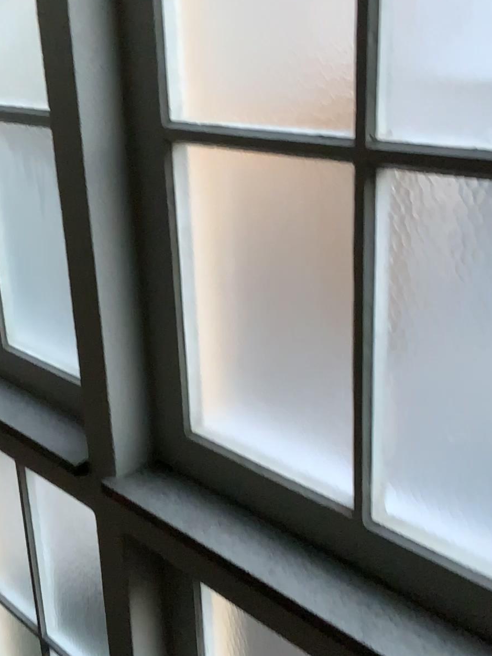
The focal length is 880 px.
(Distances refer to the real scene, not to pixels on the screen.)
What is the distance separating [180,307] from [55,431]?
0.81m

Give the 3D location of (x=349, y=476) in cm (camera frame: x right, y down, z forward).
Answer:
(24, 34, 204)

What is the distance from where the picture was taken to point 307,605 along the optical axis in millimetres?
1956

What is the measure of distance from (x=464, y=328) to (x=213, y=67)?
0.84 metres

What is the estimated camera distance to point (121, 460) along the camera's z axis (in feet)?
8.06

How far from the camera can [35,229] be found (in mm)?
2801

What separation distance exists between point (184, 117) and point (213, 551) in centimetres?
106

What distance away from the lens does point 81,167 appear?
7.22 feet

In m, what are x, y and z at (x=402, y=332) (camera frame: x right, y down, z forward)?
(0.32, 0.01, 1.80)

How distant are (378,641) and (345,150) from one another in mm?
1016

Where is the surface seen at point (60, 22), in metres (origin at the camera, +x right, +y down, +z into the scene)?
(-0.45, -0.74, 2.12)

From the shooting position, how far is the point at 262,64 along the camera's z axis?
189cm

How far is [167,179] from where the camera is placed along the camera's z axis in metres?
2.21

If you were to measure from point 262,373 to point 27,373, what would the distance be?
4.01 ft

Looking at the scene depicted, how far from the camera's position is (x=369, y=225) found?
5.85ft

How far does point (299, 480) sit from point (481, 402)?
63cm

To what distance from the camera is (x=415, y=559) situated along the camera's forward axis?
1.91 meters

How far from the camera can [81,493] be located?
8.69 feet
